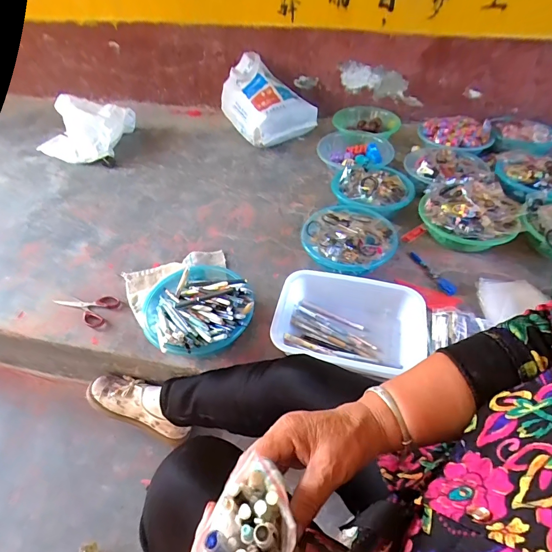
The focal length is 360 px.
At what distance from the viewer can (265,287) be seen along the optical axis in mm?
880

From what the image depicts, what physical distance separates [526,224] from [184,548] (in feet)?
3.250

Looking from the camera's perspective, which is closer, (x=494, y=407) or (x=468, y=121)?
(x=494, y=407)

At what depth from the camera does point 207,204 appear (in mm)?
1123

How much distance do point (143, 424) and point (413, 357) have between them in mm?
589

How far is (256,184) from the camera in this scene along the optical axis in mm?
1235

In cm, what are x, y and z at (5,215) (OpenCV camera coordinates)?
(-84.2, -18.9, 113.3)

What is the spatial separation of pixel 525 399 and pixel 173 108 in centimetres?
186.8

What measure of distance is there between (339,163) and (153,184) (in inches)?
24.56

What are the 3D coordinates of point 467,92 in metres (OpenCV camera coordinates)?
(0.697, -0.666, 1.320)

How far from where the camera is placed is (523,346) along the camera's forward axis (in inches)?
12.78

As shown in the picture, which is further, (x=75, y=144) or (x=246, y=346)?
(x=75, y=144)

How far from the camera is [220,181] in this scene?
1243 millimetres

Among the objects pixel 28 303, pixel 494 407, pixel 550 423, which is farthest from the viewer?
pixel 28 303

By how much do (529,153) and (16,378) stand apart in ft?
5.280

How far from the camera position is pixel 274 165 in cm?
131.9

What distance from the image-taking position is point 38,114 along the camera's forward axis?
5.441 feet

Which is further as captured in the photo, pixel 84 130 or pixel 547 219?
pixel 84 130

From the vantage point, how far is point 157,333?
27.69 inches

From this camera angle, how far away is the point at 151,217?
3.605ft

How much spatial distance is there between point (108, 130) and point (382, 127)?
1.100 metres

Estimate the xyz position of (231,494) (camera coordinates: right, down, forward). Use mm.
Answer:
(-30, 146, 242)

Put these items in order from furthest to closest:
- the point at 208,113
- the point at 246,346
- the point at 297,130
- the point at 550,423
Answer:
the point at 208,113 → the point at 297,130 → the point at 246,346 → the point at 550,423
